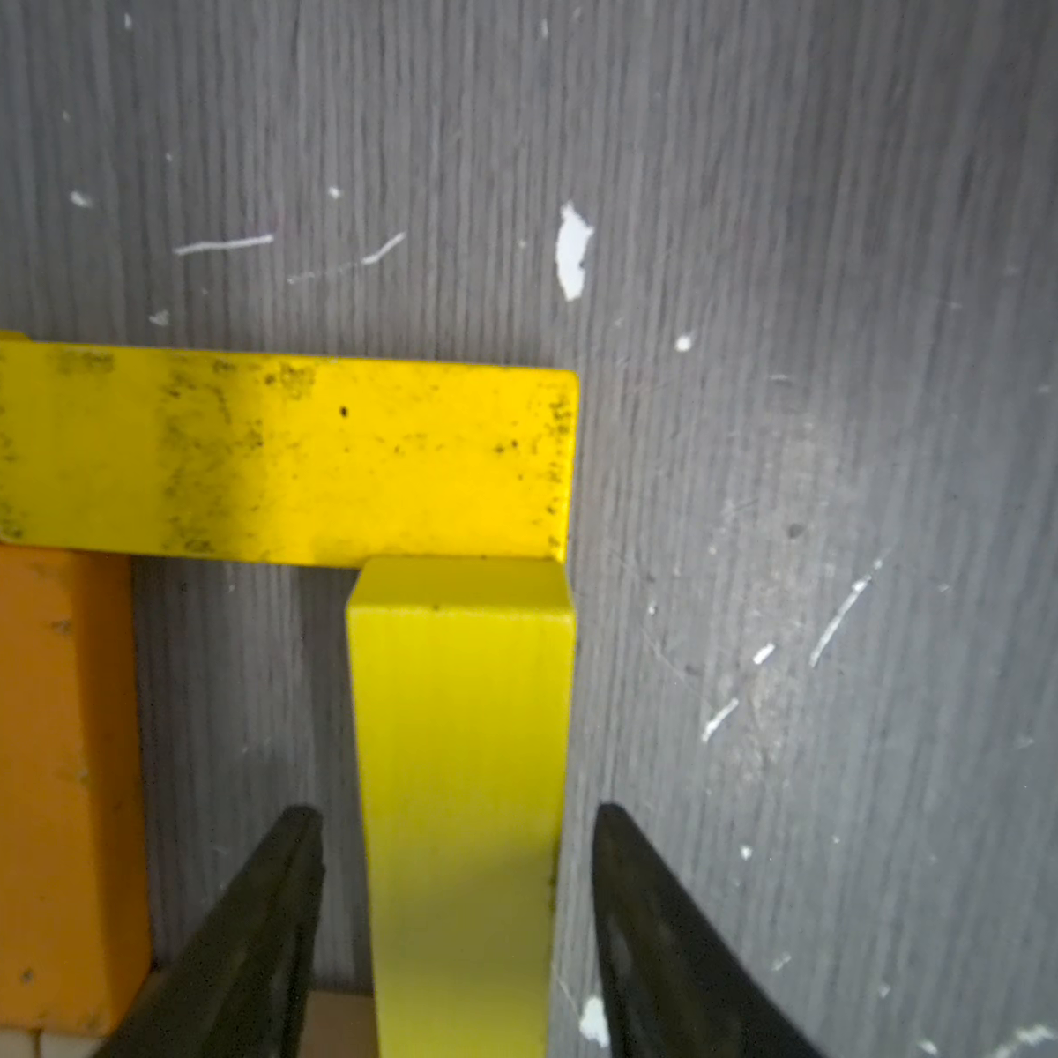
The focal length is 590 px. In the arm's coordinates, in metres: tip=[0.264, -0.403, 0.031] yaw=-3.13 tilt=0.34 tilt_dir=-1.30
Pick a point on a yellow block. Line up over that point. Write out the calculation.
Yellow block: at (460, 716)
Where the gripper would land: (442, 843)
Error right in the image: about 0.003 m
Error up in the image: about 0.028 m
Image right, in the arm's axes = (cos(yaw), sin(yaw)) = (cos(-3.13), sin(-3.13)) = (-1.000, -0.012)
Image up, in the arm's axes = (-sin(yaw), cos(yaw)) = (0.012, -1.000)
Move = error right * image right + error up * image up = 0.003 * (-1.000, -0.012) + 0.028 * (0.012, -1.000) = (-0.003, -0.028) m
Target = tip + move = (0.264, -0.403) + (-0.003, -0.028) = (0.261, -0.431) m
Length of the move = sqrt((-0.003)^2 + (-0.028)^2) = 0.028 m
Lined up before moving (within 0.02 m)? 0.028 >= 0.02, so no
